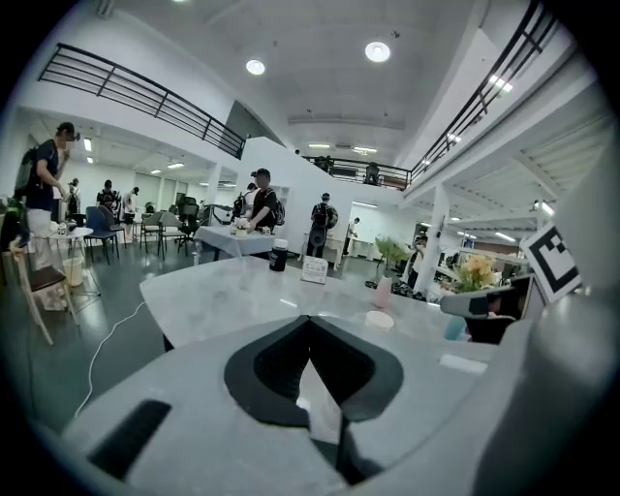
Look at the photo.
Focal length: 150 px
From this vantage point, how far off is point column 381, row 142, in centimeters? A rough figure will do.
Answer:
approximately 474 cm
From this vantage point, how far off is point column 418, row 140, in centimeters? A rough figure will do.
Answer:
approximately 344 cm
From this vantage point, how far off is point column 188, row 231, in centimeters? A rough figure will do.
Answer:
approximately 260 cm
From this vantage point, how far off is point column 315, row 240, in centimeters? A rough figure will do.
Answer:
approximately 319 cm
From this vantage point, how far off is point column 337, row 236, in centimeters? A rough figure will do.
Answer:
approximately 369 cm
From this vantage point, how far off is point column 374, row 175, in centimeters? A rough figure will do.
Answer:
approximately 474 cm
